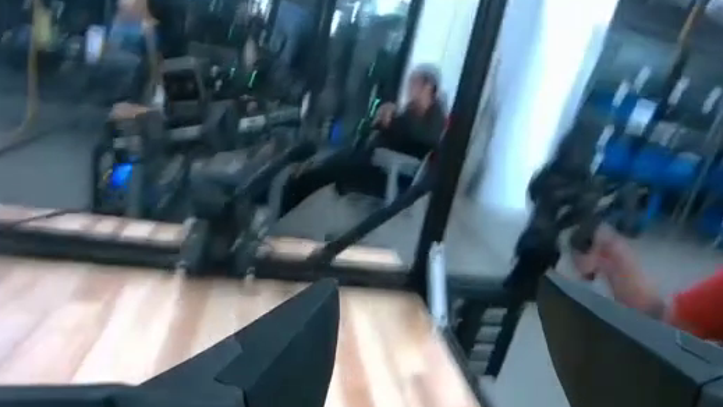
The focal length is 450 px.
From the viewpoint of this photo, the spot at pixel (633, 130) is 386.0 centimetres away.
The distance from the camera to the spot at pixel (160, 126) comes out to 52.6 centimetres.
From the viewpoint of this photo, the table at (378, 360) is 65.8 centimetres away.
